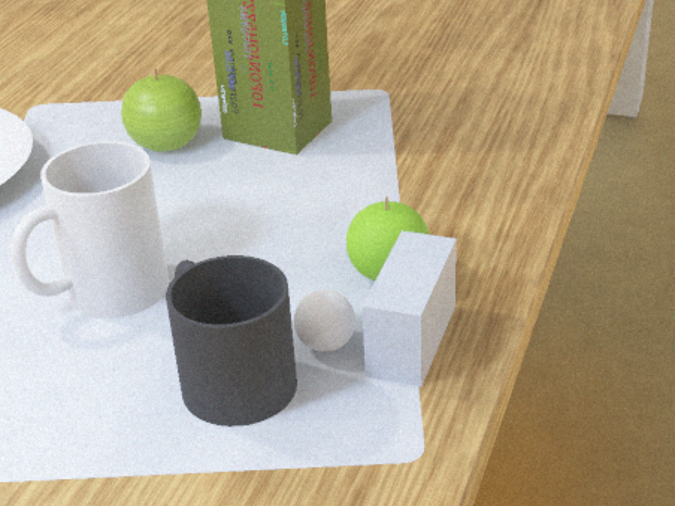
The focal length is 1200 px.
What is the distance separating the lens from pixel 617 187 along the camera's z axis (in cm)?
219.7

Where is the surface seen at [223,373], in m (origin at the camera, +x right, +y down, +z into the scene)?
(-0.070, 0.074, 0.741)

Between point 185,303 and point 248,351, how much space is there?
0.069 m

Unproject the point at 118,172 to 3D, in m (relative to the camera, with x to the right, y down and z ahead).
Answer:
(-0.159, -0.058, 0.880)

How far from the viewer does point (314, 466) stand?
73.2 centimetres

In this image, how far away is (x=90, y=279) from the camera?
84.9 centimetres

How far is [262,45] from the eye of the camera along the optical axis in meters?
1.000

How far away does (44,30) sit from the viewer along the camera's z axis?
1292mm

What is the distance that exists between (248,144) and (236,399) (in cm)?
36.5

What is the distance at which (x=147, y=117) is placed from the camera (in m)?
1.022

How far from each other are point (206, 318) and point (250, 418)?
0.257 ft

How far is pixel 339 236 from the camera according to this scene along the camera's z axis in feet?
3.081

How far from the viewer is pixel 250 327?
725mm

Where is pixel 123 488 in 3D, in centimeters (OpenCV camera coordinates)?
(-12.9, 14.2, 72.5)

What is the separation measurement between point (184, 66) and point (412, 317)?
1.768 feet

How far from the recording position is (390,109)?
110.8 cm
